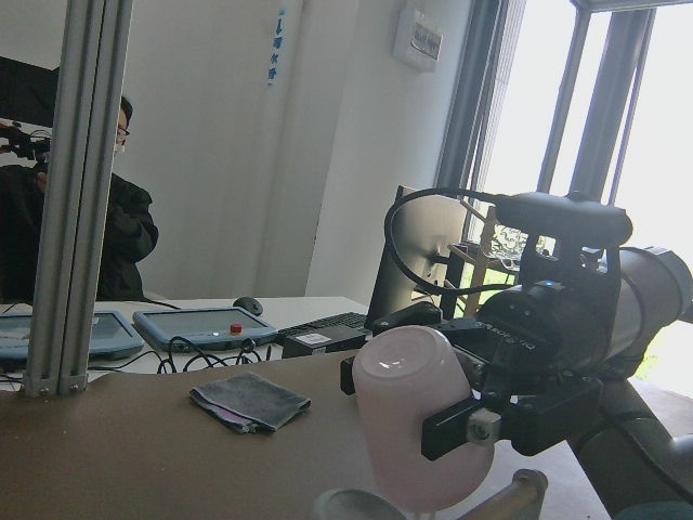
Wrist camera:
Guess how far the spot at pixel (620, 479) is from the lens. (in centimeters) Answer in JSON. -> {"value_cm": 35.2}
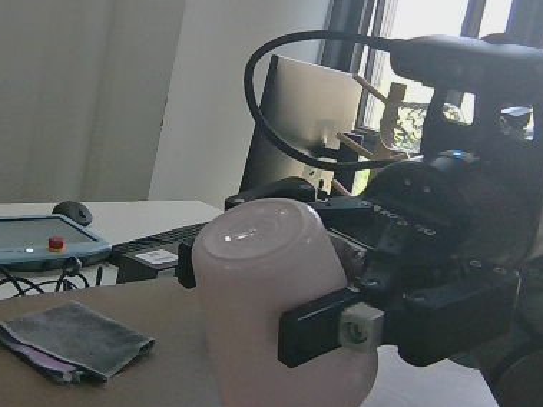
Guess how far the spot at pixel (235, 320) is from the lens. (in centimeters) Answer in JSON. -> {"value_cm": 25.5}
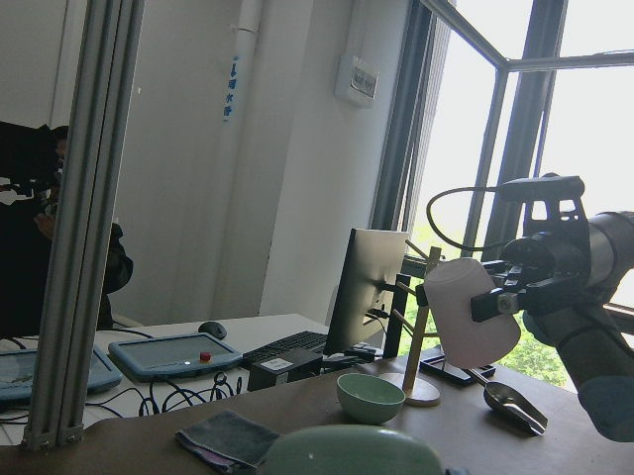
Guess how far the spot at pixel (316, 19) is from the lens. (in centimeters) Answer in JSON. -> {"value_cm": 250.4}
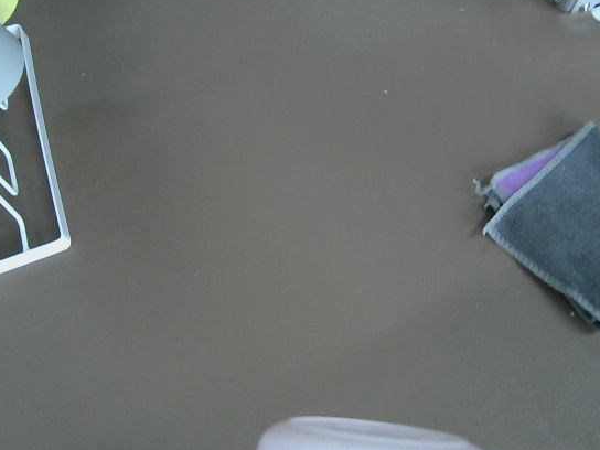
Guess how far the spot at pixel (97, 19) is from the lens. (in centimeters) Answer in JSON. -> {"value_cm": 47.8}
